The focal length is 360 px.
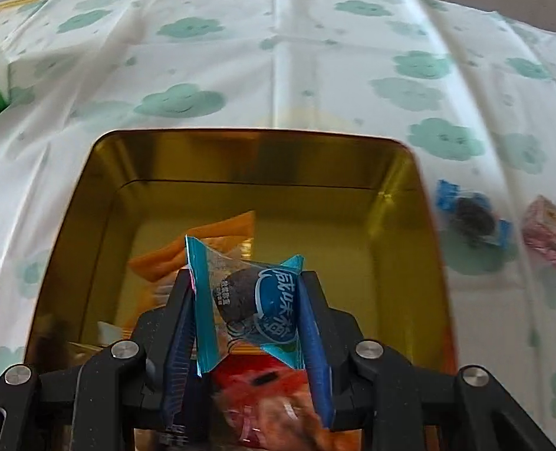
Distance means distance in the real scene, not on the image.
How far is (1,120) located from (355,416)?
347mm

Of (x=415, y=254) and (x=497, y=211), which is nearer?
(x=415, y=254)

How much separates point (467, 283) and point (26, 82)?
0.42m

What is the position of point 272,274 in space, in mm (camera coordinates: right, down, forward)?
(-2, 15, 112)

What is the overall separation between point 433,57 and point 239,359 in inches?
13.08

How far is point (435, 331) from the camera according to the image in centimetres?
15.0

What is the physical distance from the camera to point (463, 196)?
0.685 ft

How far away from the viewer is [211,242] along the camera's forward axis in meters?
0.17

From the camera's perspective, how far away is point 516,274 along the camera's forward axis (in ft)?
0.67

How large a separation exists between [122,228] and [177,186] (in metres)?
0.04

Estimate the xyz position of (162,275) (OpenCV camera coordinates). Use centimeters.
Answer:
(-5.4, 2.5, 16.6)

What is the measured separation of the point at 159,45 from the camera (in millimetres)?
308

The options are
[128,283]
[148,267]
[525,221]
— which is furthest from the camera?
[525,221]

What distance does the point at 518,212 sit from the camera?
230 mm

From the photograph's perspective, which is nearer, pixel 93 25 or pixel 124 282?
pixel 124 282

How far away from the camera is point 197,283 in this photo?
108 millimetres

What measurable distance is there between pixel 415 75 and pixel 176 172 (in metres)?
0.24

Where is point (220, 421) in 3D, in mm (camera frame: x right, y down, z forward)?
(-24, 89, 146)

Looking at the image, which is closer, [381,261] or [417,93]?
[381,261]

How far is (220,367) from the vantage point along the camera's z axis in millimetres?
160

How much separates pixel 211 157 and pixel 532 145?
0.28 m

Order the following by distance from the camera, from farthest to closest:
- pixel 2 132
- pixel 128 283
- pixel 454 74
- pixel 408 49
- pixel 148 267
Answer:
pixel 408 49 → pixel 454 74 → pixel 2 132 → pixel 128 283 → pixel 148 267

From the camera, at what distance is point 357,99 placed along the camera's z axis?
0.28 metres
